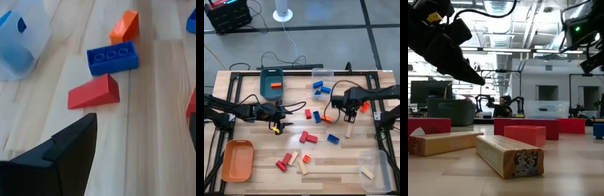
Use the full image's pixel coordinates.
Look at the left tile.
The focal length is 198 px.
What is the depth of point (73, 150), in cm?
7.1
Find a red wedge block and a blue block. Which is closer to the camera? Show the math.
Red wedge block: at (94, 92), depth ~ 23.3 cm
Blue block: at (112, 58), depth ~ 26.0 cm
Comparison: 23.3 < 26.0
Answer: red wedge block
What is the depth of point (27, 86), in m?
0.270
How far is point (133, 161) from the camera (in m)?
0.198
